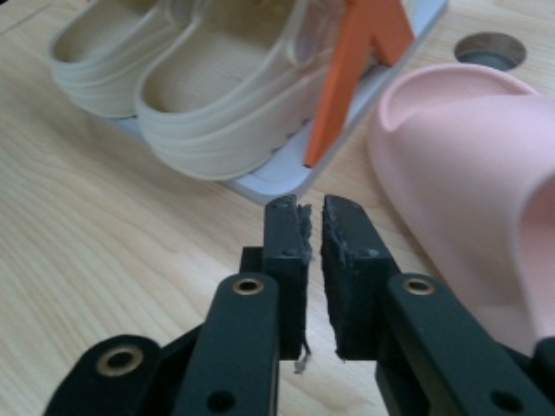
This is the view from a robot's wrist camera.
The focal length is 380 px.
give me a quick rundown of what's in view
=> A pair of cream clog-style shoes sits at the top left on a pale flat base, next to an upright orange piece. A pink slipper is on the right, near a round hole in the surface. The black gripper's jaws come in from the bottom.
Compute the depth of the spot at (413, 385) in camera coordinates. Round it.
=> 0.07 meters
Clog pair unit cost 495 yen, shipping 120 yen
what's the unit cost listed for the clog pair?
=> 495 yen
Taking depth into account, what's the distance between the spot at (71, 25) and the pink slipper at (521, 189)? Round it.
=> 0.32 meters
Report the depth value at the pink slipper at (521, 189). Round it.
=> 0.13 meters
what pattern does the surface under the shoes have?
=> Light wood grain
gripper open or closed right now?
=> Nearly closed, slight gap
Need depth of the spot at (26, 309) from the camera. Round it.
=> 0.23 meters
